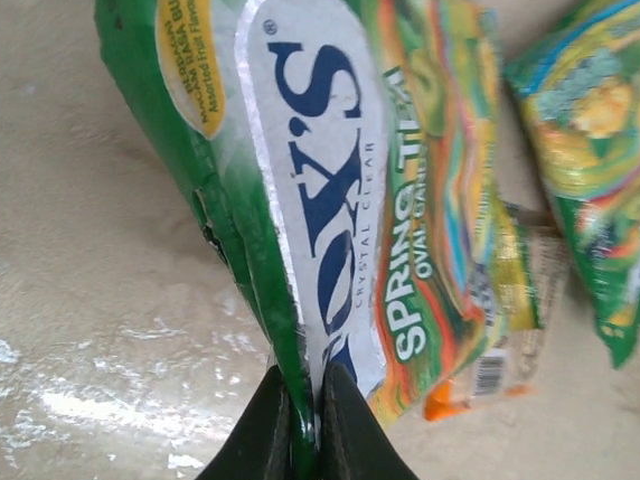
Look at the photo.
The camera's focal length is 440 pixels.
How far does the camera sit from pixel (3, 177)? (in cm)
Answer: 12.0 centimeters
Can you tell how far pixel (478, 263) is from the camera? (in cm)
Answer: 14.7 centimeters
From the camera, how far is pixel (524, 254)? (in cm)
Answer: 18.9 centimeters
